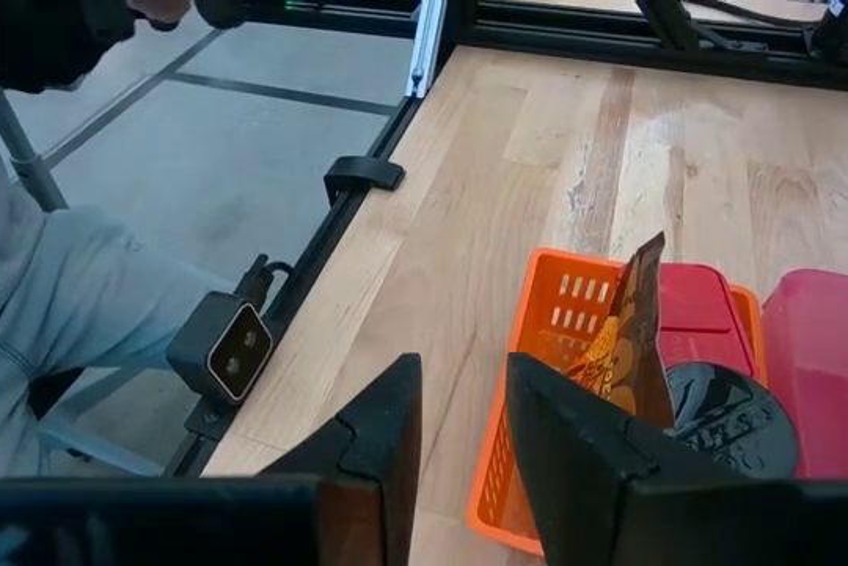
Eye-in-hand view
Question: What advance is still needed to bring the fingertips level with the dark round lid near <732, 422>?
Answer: 3.1 centimetres

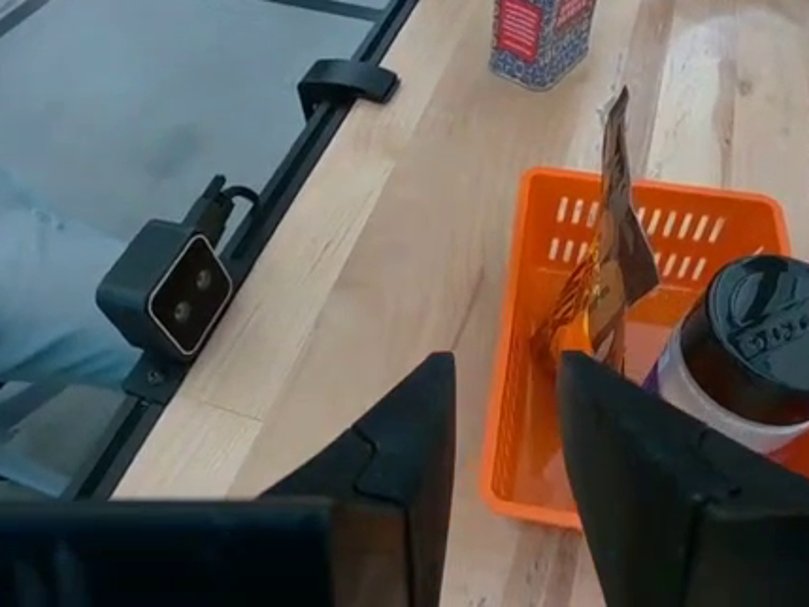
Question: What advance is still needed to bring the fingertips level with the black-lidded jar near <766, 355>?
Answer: 3.8 centimetres

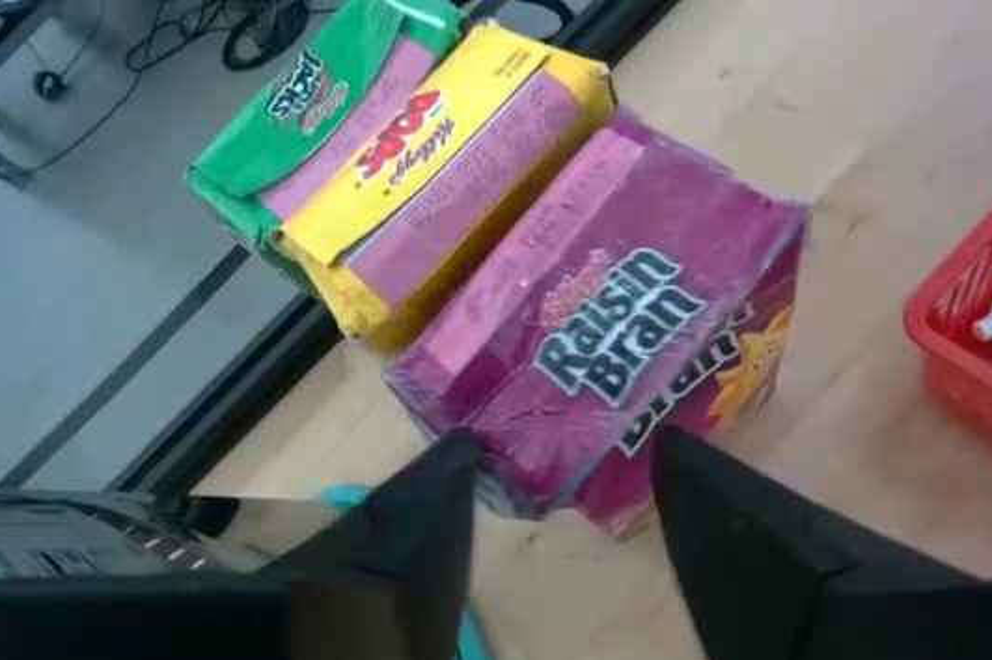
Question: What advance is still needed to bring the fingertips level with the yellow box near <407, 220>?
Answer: 1.5 centimetres

